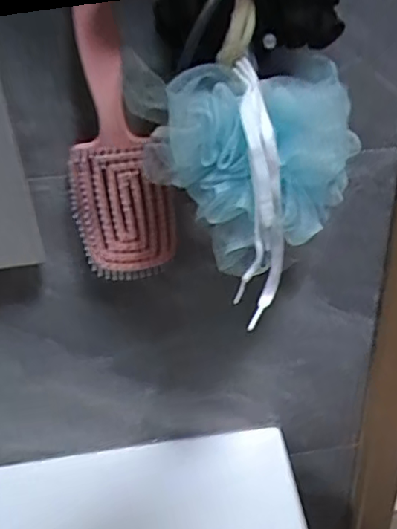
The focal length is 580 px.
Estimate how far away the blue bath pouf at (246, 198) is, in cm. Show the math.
Edge pixels: (248, 60), (248, 330)
Real span ≈ 18.9 cm
Span in pixels = 330 − 60 = 270 px
Distance = focal length × real span ÷ span in pixels = 580 × 18.9 ÷ 270 = 40.6 cm
